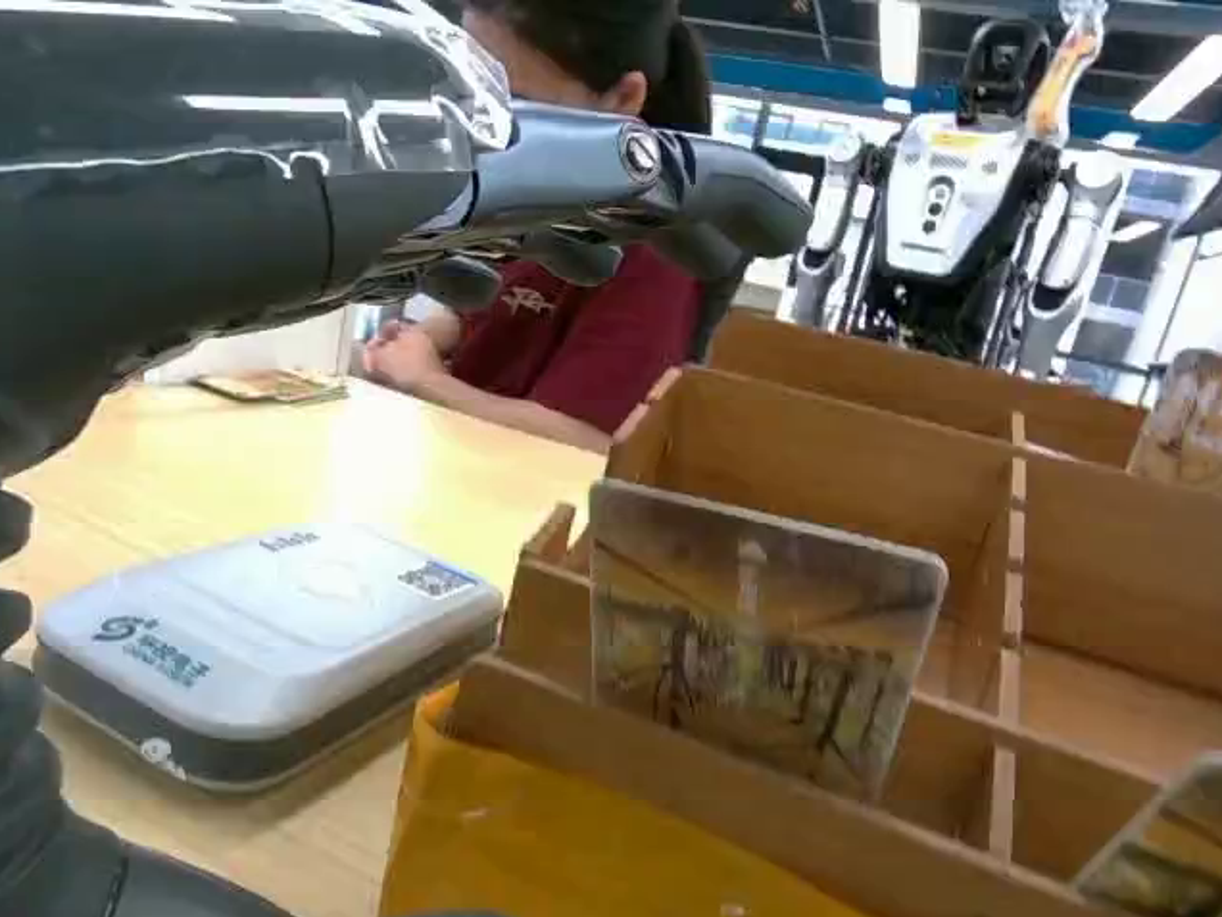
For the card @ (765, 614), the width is 5.1cm.
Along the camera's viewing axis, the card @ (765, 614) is 12.6cm out.
